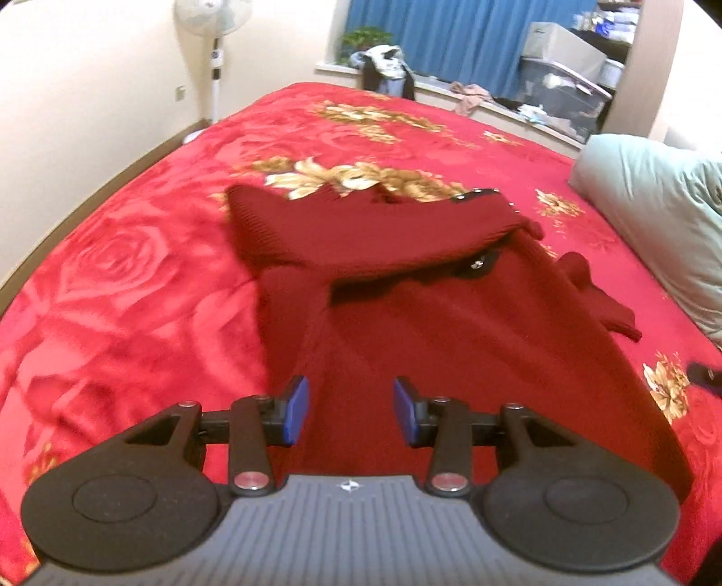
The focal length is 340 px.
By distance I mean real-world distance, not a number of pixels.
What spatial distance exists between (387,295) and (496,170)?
27.68 inches

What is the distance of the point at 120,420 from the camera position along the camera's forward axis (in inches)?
8.14

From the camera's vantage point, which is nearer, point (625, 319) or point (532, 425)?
point (532, 425)

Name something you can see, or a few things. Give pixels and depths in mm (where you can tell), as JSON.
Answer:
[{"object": "dark red knit sweater", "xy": [451, 325], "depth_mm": 337}, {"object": "standing fan", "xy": [216, 27], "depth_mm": 1231}, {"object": "pale green quilt", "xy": [654, 216]}, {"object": "red floral blanket", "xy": [135, 270], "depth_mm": 322}, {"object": "sill", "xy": [431, 87], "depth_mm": 1697}]

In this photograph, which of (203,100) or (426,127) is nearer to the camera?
(426,127)

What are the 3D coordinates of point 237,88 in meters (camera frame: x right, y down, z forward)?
(-0.700, -1.301, 1.661)

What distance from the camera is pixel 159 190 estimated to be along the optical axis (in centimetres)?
45.3

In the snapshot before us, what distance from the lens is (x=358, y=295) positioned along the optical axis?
342 millimetres

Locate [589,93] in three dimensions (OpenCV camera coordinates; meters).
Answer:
(1.539, -1.354, 1.447)

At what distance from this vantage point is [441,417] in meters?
0.09

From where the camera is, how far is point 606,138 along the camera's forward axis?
31.22 inches

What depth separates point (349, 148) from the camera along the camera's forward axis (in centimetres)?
69.7

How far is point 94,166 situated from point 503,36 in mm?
2742

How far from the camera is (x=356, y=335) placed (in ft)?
1.01

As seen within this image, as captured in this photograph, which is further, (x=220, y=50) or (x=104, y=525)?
(x=220, y=50)

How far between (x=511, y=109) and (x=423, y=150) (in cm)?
160.2

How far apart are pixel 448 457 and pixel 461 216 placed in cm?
40.1

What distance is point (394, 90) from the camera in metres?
1.63
